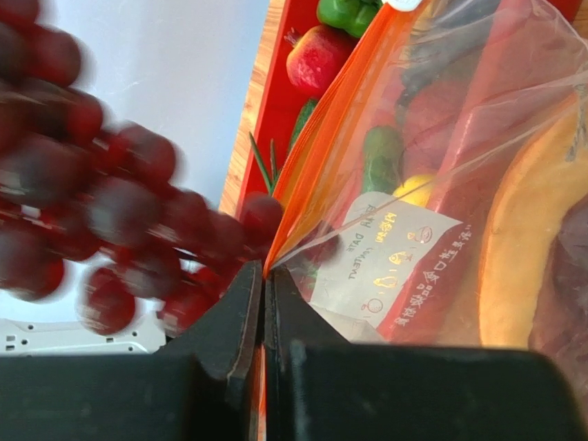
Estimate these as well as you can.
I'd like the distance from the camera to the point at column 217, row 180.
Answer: 829 mm.
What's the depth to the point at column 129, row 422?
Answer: 30 mm.
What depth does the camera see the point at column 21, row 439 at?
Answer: 29 mm.
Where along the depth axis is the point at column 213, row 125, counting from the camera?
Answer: 776 mm.
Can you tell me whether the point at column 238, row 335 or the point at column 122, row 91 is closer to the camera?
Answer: The point at column 238, row 335.
